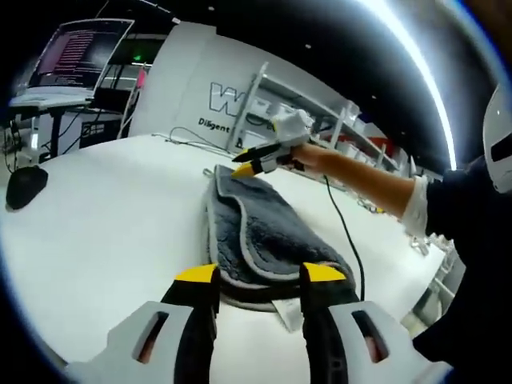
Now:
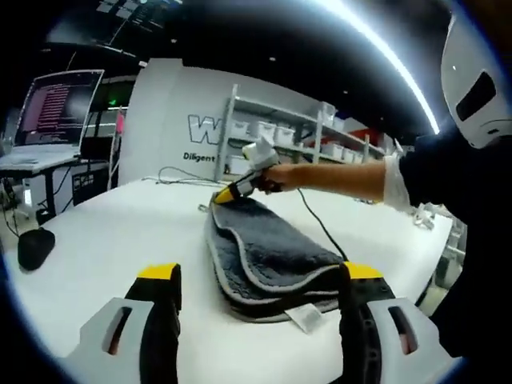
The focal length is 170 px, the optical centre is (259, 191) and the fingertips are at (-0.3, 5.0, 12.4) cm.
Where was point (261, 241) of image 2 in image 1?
[265, 217]
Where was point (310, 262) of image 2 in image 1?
[312, 254]
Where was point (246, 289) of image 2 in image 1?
[237, 268]
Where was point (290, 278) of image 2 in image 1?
[286, 265]
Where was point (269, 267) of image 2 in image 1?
[267, 249]
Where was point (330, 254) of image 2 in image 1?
[331, 249]
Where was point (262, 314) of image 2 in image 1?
[247, 299]
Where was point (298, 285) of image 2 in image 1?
[293, 275]
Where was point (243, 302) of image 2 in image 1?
[229, 282]
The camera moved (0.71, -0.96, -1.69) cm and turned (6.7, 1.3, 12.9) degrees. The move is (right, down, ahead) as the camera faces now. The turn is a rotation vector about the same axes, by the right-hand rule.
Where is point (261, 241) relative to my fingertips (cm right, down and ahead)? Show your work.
Same point in image 1: (265, 217)
Lens distortion: small
Without the rotation = (265, 217) rotated by (-6.7, -1.3, -12.9) degrees = (269, 236)
Shift in x = 269 − 261 = 8 px, too small to triangulate
Estimated depth ≈ 21.5 cm
Right of the camera ≈ 0.3 cm
Down from the camera ≈ 6.5 cm
Offset = (right, down, depth) − fingertips = (0.3, 6.5, 21.5) − (-0.3, 5.0, 12.4) = (0.6, 1.5, 9.1) cm
Is that point where the fingertips would close? no
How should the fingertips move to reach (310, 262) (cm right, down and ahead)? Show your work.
Same point in image 1: (312, 254)
Lens distortion: too large to triangulate
Estimated depth ≈ 18.1 cm
Right of the camera ≈ 6.0 cm
Down from the camera ≈ 8.4 cm
Offset = (right, down, depth) − fingertips = (6.0, 8.4, 18.1) − (-0.3, 5.0, 12.4) = (6.3, 3.4, 5.7) cm
Is that point where the fingertips would close? no
